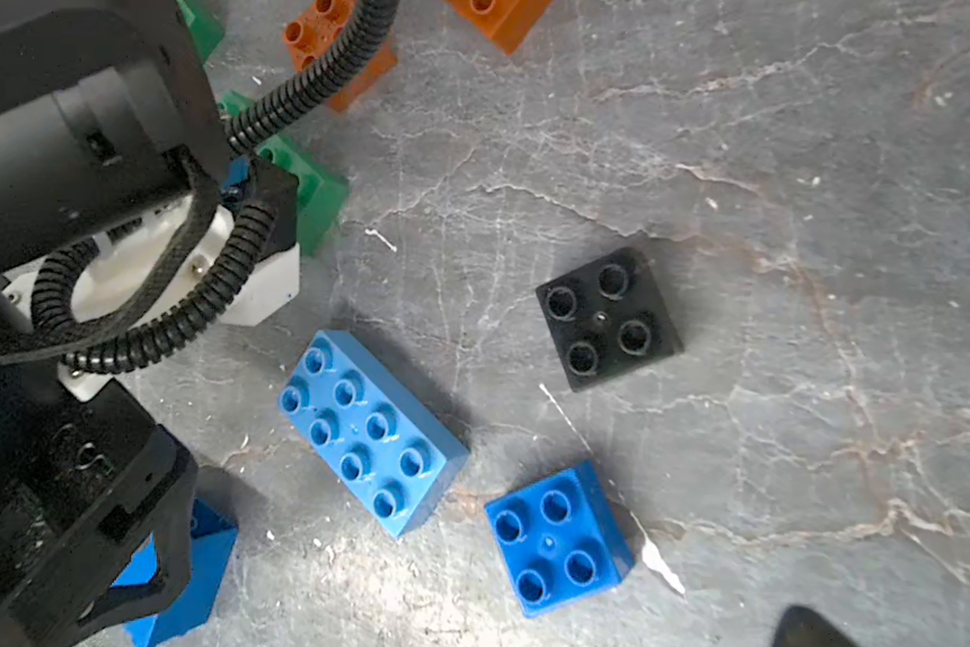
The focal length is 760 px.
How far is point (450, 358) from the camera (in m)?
0.266
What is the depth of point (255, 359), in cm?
30.6
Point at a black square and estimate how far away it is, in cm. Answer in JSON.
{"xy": [603, 307], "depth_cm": 22.3}
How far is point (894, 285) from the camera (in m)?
0.206
